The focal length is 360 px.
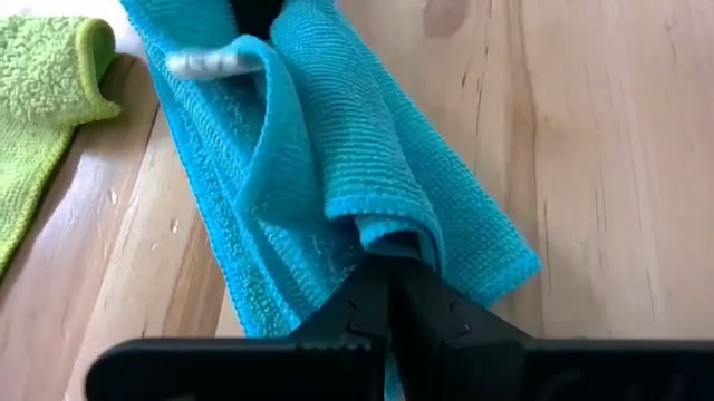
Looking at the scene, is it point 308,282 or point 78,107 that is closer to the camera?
point 308,282

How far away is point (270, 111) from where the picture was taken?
0.092m

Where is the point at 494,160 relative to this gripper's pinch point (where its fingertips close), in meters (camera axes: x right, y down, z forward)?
(0.033, -0.033, 0.006)

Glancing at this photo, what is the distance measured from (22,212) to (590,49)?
8.11 inches

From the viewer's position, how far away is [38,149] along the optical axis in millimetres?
134

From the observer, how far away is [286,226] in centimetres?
9.6

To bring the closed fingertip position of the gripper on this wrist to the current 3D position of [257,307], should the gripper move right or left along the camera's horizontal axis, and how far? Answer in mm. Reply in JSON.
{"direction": "left", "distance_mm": 39}

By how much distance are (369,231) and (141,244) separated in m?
0.082

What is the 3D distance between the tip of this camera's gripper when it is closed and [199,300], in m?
0.061

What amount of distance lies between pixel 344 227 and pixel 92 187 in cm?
9.8

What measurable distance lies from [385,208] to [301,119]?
0.034 meters

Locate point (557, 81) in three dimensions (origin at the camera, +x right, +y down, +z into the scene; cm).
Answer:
(6.7, -4.1, 12.1)

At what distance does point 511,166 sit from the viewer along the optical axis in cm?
11.4

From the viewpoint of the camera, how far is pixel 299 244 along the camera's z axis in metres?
0.097

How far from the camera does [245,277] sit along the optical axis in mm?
104

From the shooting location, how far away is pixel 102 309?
4.52 inches

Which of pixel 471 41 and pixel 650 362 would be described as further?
pixel 471 41

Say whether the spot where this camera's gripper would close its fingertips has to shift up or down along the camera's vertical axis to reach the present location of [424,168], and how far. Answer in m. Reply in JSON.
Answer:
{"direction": "up", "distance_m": 0.029}

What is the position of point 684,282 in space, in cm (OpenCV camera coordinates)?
(9.0, 2.2, 9.9)

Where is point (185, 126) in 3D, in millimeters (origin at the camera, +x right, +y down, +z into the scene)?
(-59, -27, 122)

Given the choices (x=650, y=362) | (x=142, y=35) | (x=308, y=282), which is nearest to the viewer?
(x=650, y=362)

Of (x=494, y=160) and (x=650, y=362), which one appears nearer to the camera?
(x=650, y=362)

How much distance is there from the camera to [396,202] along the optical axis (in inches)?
3.45

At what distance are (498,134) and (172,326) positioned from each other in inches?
4.72

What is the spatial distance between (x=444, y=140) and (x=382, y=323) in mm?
74

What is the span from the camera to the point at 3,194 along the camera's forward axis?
129mm

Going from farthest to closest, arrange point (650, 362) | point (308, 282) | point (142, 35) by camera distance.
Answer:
1. point (142, 35)
2. point (308, 282)
3. point (650, 362)
